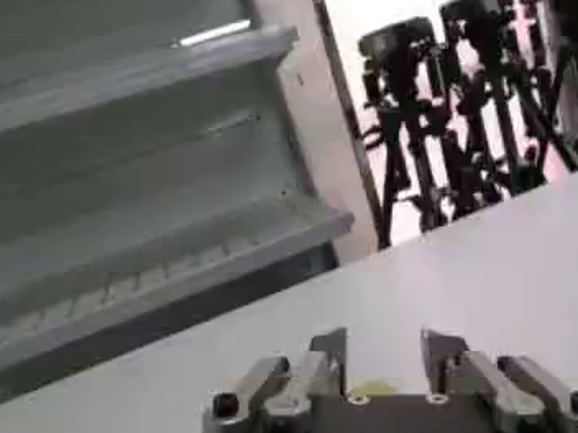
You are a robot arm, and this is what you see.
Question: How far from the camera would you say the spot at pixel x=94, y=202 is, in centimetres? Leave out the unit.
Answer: 128.4

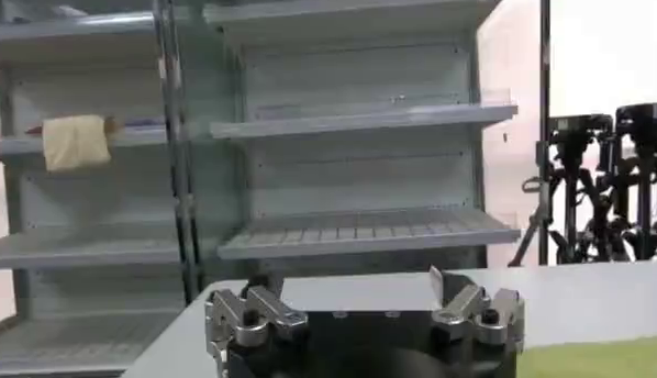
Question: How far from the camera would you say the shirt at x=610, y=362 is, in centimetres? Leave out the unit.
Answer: 35.4

